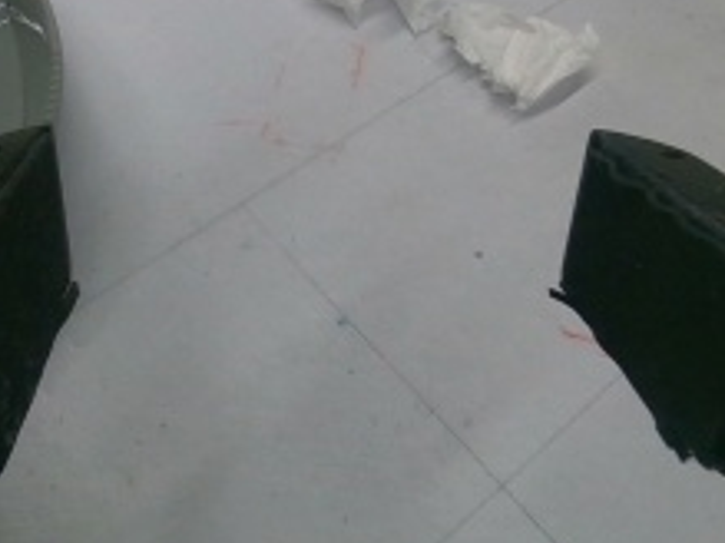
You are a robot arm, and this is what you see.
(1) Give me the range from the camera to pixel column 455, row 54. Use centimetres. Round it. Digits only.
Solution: 22
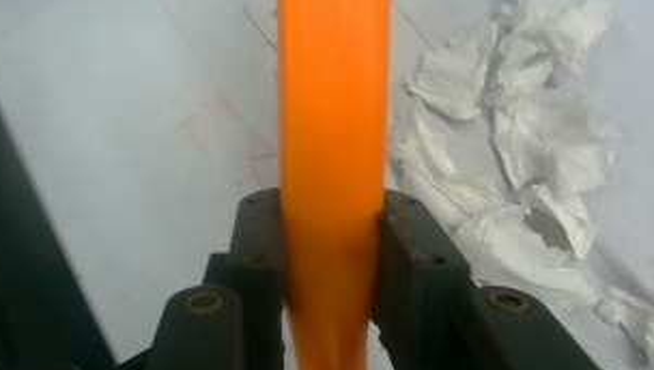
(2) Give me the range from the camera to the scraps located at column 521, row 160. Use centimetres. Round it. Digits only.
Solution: 21
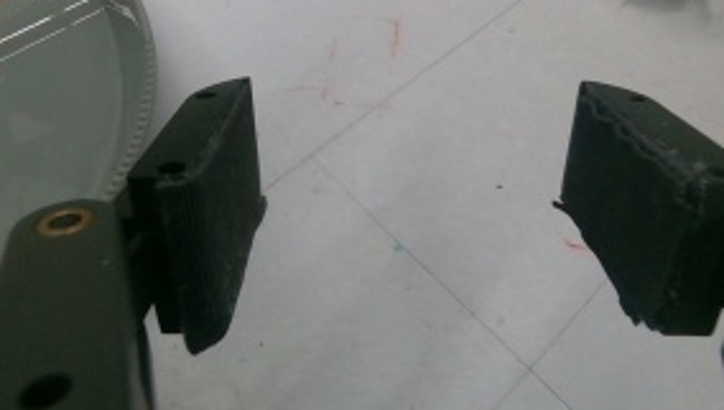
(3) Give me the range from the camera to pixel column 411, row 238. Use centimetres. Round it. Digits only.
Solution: 17
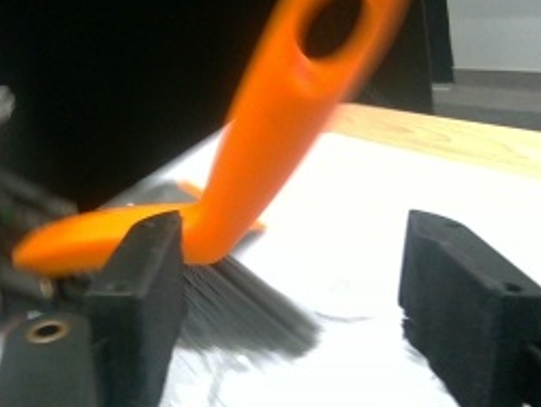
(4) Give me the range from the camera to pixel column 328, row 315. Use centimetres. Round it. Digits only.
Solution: 34
